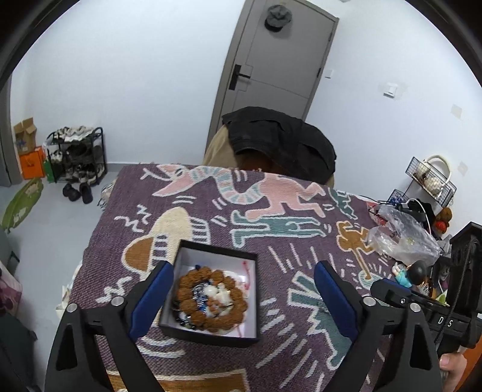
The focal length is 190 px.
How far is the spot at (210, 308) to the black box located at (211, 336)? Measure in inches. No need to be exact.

2 inches

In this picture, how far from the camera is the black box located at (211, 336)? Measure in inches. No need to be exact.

6 inches

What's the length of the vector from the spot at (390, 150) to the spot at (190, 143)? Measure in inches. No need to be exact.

62 inches

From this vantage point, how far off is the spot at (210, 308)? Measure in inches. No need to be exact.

8 inches

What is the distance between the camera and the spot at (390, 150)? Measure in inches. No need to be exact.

31 inches

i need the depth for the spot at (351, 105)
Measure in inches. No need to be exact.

41 inches

